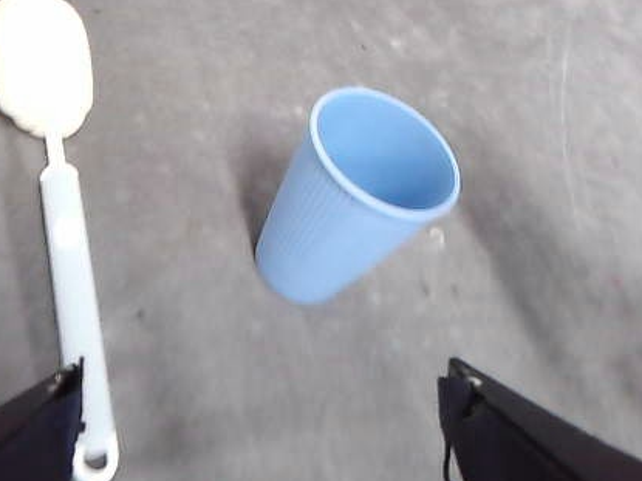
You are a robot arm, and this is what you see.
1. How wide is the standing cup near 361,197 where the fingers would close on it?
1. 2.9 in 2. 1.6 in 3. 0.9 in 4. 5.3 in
1
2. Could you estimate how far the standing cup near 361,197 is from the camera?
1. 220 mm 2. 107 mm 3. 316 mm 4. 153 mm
3
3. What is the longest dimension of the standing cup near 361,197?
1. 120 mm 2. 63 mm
1
